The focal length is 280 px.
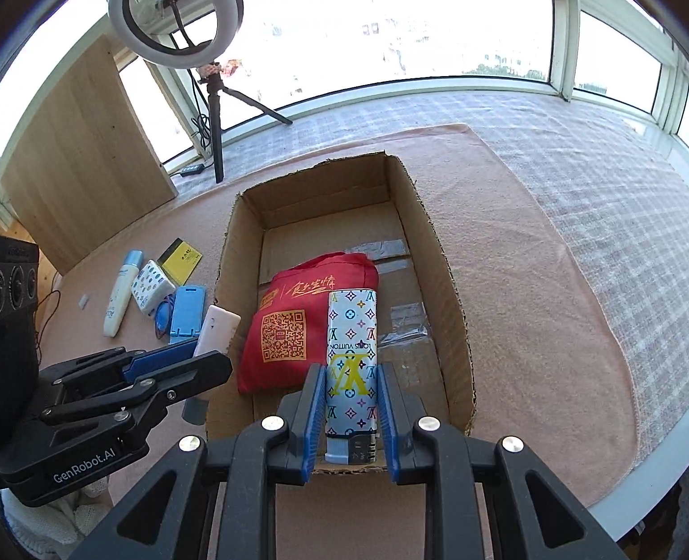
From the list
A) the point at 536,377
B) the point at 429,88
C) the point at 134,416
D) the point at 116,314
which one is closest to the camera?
the point at 134,416

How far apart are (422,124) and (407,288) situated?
12.79 inches

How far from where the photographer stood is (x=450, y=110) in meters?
0.41

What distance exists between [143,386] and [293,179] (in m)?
0.23

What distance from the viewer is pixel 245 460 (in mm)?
58

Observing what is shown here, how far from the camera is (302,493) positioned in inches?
6.44

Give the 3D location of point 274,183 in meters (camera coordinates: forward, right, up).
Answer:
(0.269, -0.072, 0.101)

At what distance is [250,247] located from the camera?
273 millimetres

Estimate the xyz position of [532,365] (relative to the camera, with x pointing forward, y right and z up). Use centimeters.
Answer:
(17.7, 15.2, -6.6)

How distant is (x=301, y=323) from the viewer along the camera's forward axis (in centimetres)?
18.4

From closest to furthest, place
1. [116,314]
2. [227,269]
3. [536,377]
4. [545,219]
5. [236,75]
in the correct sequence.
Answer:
[536,377] < [227,269] < [545,219] < [116,314] < [236,75]

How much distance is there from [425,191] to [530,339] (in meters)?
0.20

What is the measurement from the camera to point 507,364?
184 millimetres

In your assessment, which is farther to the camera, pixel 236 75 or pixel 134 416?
pixel 236 75

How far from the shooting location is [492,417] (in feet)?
0.54

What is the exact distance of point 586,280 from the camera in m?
0.20

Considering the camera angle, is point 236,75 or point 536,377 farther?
point 236,75

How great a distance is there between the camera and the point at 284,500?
0.532 ft

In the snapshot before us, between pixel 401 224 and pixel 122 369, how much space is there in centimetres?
26.4

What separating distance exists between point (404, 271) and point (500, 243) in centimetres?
10.6

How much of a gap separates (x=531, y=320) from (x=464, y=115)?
1.291 feet

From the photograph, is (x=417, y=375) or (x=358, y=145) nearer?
(x=417, y=375)

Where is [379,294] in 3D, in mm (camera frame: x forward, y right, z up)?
(238, 31, -12)
